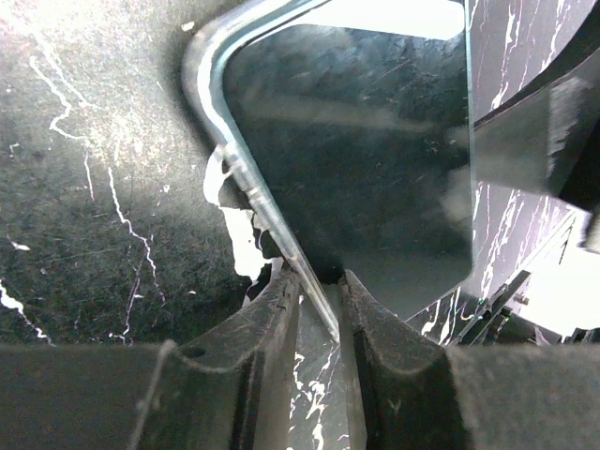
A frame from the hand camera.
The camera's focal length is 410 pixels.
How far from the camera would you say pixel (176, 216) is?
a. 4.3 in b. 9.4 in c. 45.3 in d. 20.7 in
a. 4.3 in
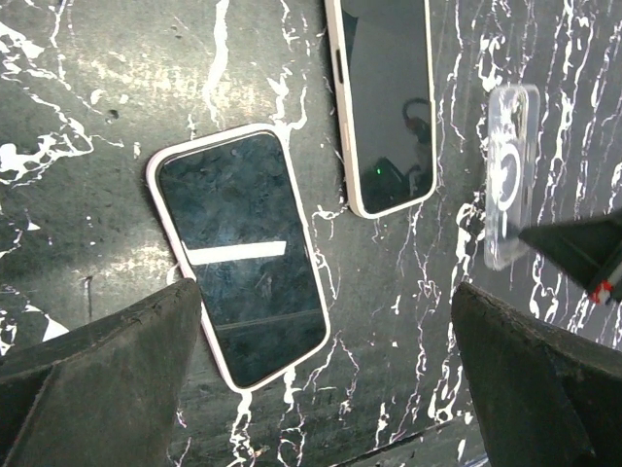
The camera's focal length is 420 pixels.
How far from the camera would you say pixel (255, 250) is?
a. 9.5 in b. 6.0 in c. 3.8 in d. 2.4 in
a. 9.5 in
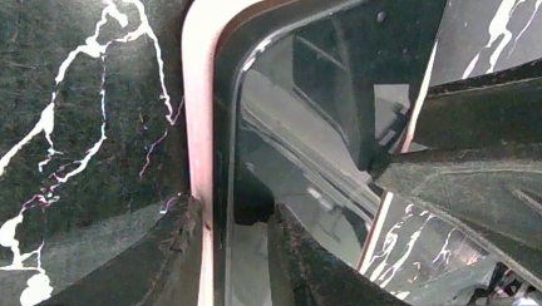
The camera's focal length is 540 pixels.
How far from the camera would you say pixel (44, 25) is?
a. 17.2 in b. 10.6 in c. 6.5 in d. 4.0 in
d. 4.0 in
